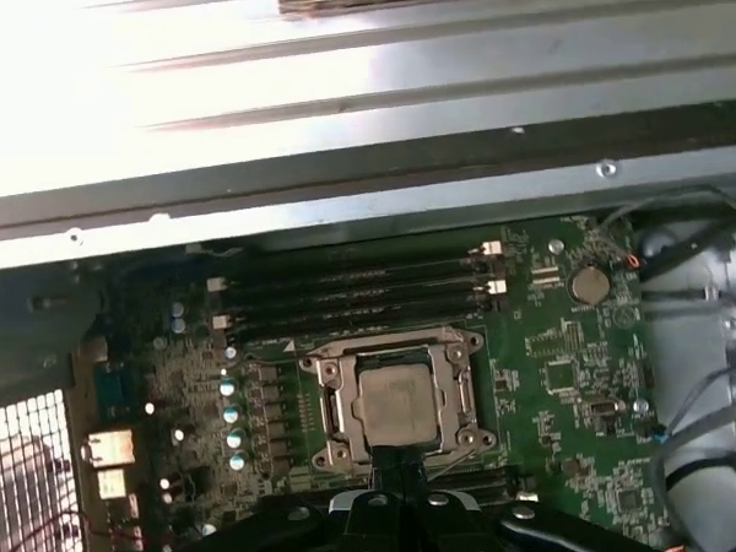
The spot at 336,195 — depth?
It's 12.4 cm away.
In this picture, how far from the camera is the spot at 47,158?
It's roughly 29.9 cm from the lens.
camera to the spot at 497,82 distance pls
About 29.8 cm from the camera.
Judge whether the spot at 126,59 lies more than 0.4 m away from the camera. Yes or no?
No.
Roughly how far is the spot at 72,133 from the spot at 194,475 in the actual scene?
About 22.0 cm, straight-line.
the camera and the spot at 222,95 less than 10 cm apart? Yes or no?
No.
